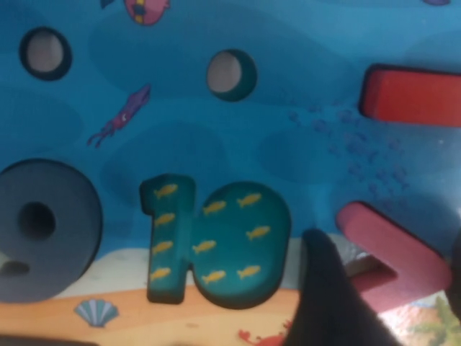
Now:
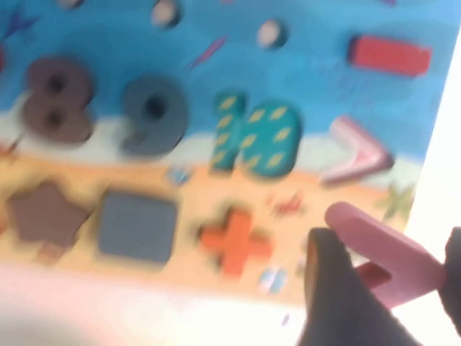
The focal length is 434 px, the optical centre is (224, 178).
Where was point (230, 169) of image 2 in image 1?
[180, 291]
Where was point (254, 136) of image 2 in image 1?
[212, 243]
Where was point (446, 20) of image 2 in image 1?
out of view
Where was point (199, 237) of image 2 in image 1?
out of view
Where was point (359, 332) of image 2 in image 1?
on the gripper
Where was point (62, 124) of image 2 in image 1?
out of view
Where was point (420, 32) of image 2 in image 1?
out of view
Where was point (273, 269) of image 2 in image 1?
out of view
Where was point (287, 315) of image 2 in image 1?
out of view
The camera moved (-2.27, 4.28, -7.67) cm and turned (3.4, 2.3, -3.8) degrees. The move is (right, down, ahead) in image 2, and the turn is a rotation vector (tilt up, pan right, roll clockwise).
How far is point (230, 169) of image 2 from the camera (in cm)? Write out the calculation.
Match in image 1: (180, 291)
Lens distortion: small
Without the rotation = (180, 291) rotated by (-3.4, -2.3, 3.8) degrees = (153, 316)
Shift in y = 316 − 169 = 147 px
Pixels from centre = 316 − 178 = 138 px
Depth = (focal length × move down − pixels from centre × move ahead) / shift = (434 × 4.28 − 138 × (-7.67)) / 147 = (1857.52 − (-1058.46)) / 147 = 2915.98 / 147 = 19.8 cm
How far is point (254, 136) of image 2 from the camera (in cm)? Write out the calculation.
Match in image 1: (212, 243)
Lens distortion: small
Without the rotation = (212, 243) rotated by (-3.4, -2.3, 3.8) degrees = (189, 268)
Shift in y = 268 − 136 = 132 px
Pixels from centre = 268 − 178 = 90 px
Depth = (focal length × move down − pixels from centre × move ahead) / shift = (434 × 4.28 − 90 × (-7.67)) / 132 = (1857.52 − (-690.3)) / 132 = 2547.82 / 132 = 19.3 cm
